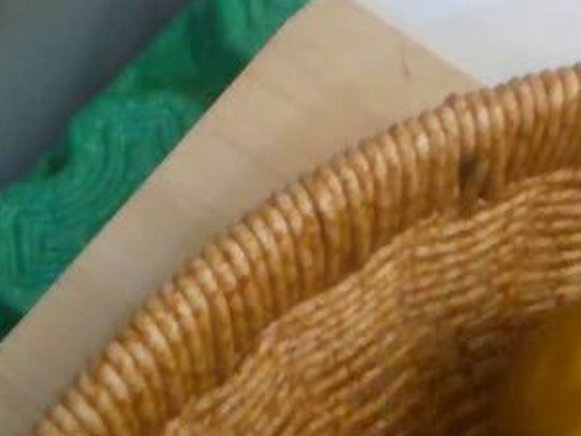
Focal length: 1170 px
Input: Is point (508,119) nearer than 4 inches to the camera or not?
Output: No.
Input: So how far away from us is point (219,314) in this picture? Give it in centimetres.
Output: 18.5 centimetres.
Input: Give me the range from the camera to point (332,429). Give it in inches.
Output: 8.6 inches.
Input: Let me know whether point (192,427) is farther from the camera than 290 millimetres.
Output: No.
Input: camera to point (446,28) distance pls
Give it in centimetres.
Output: 31.1 centimetres.
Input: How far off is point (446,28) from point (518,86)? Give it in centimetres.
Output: 11.6 centimetres.
